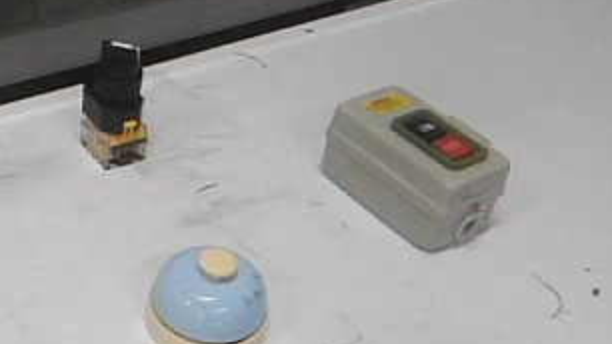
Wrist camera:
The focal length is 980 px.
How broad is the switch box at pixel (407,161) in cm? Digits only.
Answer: 7.1
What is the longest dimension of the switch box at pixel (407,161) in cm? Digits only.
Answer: 11.2
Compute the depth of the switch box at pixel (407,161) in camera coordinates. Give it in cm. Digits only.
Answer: 55.7
